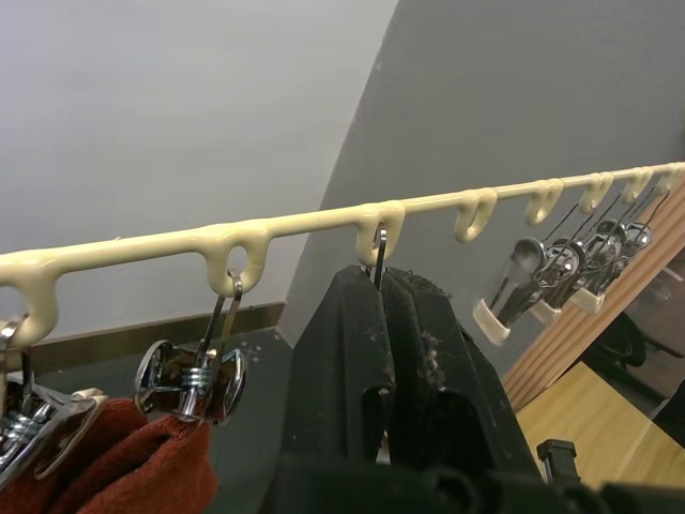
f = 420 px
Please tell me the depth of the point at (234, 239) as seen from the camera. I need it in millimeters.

The point at (234, 239) sits about 90mm away.

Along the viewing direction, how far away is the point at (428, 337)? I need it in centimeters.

7.1cm or so.

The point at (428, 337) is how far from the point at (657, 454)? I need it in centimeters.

It's about 47.5cm.

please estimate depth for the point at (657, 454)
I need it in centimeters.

It's about 40.1cm away.

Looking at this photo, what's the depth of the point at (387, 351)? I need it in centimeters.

6.8cm or so.

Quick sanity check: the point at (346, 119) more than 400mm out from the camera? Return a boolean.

True

